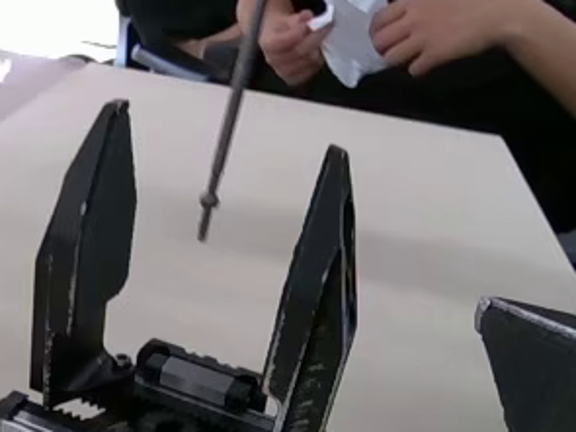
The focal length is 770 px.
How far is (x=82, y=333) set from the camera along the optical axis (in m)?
0.18

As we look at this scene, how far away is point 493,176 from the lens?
0.67 meters

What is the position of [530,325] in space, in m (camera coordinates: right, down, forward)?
(0.027, 0.013, 0.093)

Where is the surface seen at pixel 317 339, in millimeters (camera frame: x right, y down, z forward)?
(6, 25, 158)

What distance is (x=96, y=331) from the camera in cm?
18.6

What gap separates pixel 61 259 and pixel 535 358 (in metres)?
0.10

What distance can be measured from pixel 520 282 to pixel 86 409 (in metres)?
0.30

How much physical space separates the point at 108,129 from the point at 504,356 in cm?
9.7

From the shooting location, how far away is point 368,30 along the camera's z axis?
33.02 inches

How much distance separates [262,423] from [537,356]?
116 mm

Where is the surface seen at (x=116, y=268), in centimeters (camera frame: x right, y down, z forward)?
(-4.2, 1.3, 18.6)

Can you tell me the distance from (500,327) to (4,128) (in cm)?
49.9

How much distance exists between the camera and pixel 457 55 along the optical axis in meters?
0.85

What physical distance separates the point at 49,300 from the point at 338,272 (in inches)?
2.51

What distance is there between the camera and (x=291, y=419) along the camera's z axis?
0.540 feet

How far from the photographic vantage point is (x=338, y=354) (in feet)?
0.53

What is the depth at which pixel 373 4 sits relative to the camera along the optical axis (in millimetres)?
847

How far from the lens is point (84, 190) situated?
0.16 metres
